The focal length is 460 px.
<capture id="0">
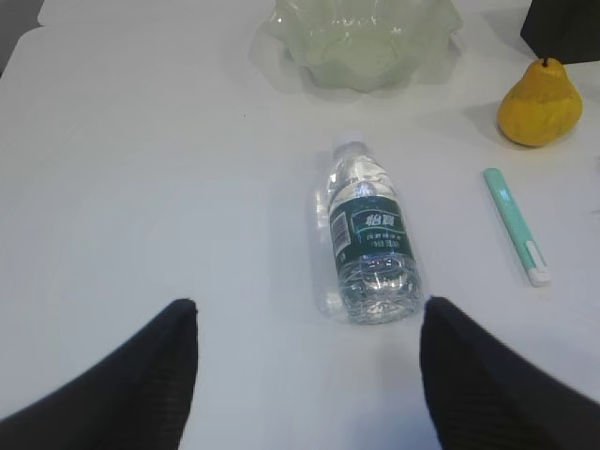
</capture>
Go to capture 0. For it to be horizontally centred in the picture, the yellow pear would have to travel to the left.
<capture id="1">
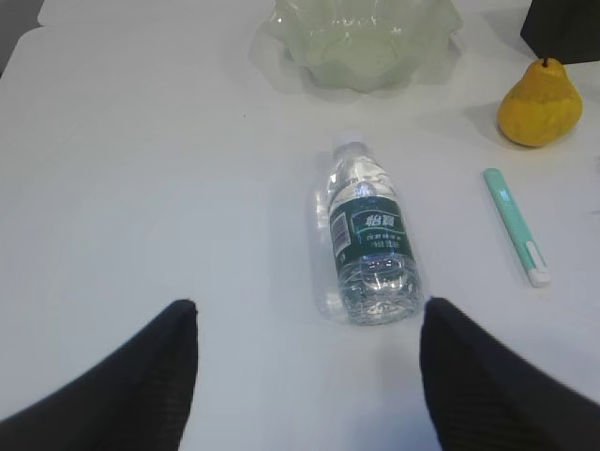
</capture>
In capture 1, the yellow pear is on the right.
